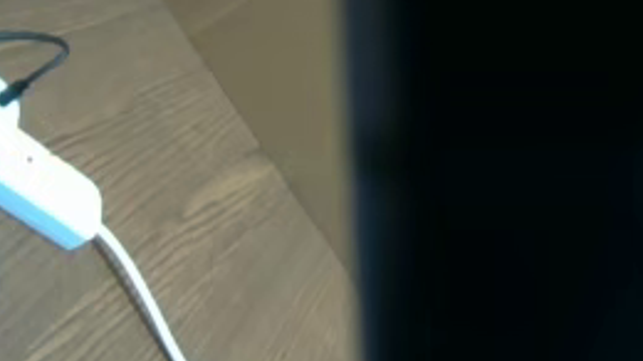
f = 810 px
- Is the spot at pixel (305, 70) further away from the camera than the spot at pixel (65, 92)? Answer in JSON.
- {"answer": true}
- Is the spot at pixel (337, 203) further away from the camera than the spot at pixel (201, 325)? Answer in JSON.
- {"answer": true}
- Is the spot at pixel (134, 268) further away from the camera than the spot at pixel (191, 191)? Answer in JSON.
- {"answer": false}
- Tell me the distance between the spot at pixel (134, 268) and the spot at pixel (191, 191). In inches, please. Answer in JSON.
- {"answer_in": 6.9}
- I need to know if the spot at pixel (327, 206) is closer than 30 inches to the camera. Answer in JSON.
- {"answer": false}
